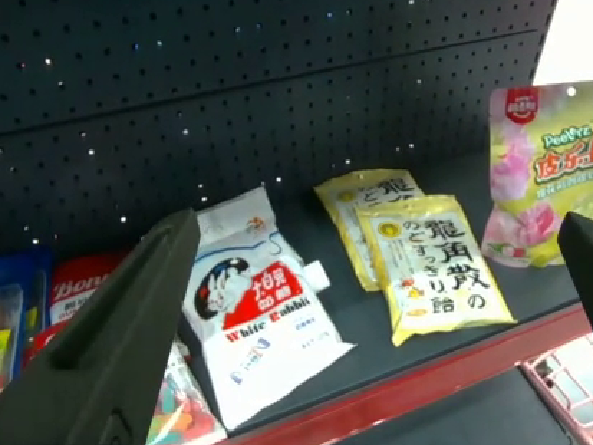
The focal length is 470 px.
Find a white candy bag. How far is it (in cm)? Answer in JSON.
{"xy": [256, 316], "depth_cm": 45.7}
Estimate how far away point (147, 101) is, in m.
0.481
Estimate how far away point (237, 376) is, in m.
0.430
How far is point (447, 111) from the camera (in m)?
0.639
